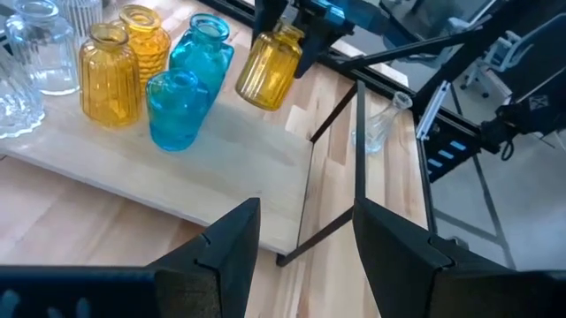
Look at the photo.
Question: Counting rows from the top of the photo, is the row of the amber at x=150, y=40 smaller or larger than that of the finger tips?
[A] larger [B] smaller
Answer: B

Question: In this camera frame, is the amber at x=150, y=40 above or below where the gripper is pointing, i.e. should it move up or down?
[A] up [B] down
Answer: A

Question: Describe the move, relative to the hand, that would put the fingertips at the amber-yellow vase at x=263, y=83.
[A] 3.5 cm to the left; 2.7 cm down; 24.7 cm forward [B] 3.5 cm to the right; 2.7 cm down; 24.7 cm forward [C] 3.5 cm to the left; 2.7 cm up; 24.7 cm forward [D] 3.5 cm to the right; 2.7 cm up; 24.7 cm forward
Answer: C

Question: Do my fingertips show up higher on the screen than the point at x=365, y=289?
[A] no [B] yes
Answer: B

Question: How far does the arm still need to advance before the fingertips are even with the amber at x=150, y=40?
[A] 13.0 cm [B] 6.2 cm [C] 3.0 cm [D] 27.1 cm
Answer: D

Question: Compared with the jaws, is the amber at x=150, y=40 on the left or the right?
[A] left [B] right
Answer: A

